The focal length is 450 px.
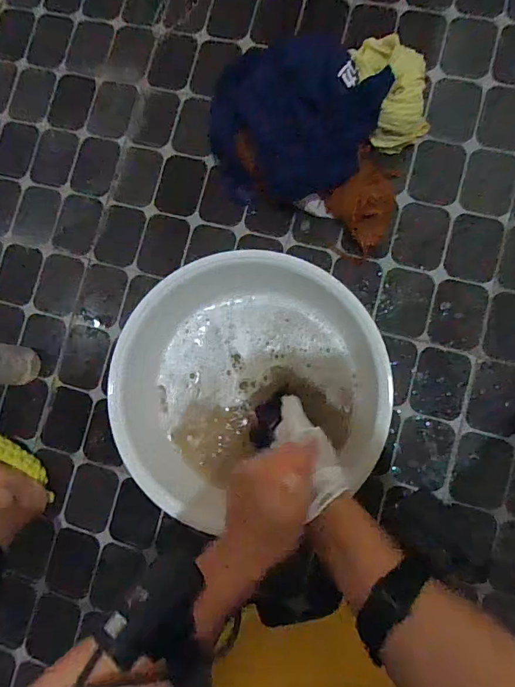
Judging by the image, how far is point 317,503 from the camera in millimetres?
380

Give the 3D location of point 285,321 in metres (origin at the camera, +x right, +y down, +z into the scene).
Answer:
(0.039, -0.030, 0.629)

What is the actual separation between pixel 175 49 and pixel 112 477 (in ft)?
2.214

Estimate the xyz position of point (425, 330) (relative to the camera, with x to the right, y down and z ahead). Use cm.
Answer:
(23.4, -1.8, 63.2)

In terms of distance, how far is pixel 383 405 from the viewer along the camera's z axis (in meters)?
0.514

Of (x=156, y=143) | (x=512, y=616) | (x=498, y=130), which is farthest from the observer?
(x=156, y=143)

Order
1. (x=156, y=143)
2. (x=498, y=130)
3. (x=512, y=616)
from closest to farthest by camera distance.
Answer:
(x=512, y=616) < (x=498, y=130) < (x=156, y=143)

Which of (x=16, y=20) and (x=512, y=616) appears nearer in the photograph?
(x=512, y=616)

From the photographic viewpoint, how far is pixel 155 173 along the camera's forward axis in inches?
27.88

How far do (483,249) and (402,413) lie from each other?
256 millimetres

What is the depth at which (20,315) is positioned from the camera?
28.07 inches

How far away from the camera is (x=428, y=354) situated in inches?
24.65

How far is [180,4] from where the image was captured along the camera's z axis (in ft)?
2.377

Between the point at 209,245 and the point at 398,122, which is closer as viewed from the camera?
the point at 398,122

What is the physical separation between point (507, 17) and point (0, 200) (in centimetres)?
82.0

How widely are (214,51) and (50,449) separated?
2.199 feet

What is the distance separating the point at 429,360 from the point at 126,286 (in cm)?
45.4

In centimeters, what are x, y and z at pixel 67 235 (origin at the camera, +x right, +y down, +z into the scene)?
(-29.9, -17.1, 71.6)

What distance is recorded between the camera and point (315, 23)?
70.2cm

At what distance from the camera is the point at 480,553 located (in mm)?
587

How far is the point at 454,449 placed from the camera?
61.0 centimetres

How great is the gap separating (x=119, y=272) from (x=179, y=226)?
11.5 centimetres
